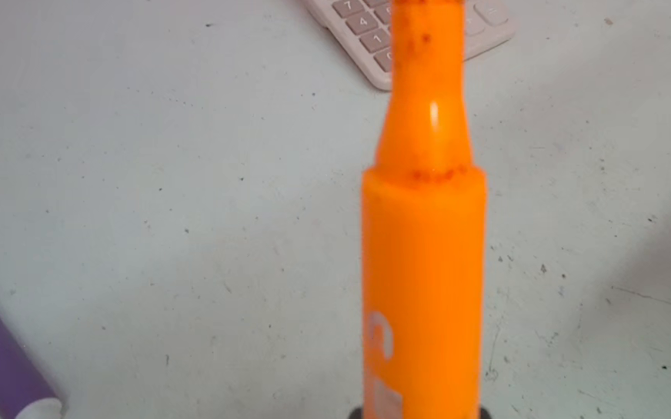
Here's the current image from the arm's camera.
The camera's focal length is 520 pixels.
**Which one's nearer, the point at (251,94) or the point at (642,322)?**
The point at (642,322).

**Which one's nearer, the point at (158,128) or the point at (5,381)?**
The point at (5,381).

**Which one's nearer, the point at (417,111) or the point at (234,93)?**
The point at (417,111).

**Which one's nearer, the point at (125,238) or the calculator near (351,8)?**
The point at (125,238).

